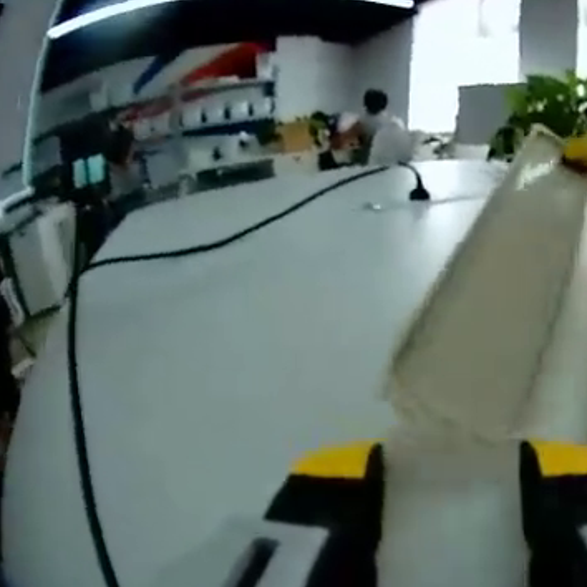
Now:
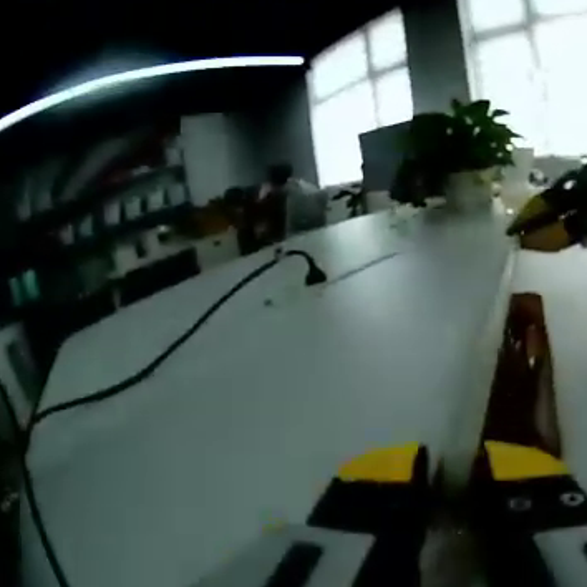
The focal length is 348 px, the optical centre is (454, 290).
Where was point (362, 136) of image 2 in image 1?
[462, 89]
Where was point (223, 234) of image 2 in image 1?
[304, 152]
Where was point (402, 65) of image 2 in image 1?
[513, 29]
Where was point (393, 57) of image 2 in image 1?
[505, 19]
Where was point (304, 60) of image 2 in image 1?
[413, 4]
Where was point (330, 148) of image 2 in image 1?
[424, 96]
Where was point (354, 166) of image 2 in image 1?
[448, 116]
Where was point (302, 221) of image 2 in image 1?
[387, 155]
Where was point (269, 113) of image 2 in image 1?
[369, 49]
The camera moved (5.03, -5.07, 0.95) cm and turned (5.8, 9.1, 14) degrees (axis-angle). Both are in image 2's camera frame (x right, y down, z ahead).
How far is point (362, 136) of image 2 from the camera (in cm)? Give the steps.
Match in image 1: (462, 89)
Lens distortion: too large to triangulate
Depth by eye ≈ 296.5 cm
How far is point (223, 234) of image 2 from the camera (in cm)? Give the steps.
Match in image 1: (304, 152)
Lens distortion: too large to triangulate
Depth by eye ≈ 235.6 cm
